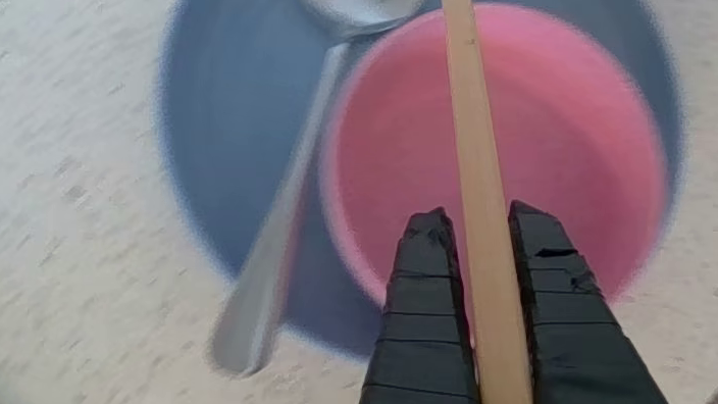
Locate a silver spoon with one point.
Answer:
[316,119]

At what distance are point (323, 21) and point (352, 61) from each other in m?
0.020

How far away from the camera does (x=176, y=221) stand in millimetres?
258

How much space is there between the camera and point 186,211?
0.230 m

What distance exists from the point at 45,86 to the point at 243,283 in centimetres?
11.6

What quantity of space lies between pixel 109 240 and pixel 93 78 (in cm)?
6.4

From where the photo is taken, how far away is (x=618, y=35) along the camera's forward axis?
26.7 cm

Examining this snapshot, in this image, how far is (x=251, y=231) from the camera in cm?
24.0

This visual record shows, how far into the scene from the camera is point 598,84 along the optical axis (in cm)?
22.3

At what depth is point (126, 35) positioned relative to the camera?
10.80 inches

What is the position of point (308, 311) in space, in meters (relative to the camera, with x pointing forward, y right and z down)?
(0.228, -0.017, 0.038)

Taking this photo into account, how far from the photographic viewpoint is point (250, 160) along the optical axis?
0.828 feet

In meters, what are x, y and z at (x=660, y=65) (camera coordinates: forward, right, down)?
(0.259, 0.120, -0.054)

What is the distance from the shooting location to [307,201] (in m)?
0.243

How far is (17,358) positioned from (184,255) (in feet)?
0.220
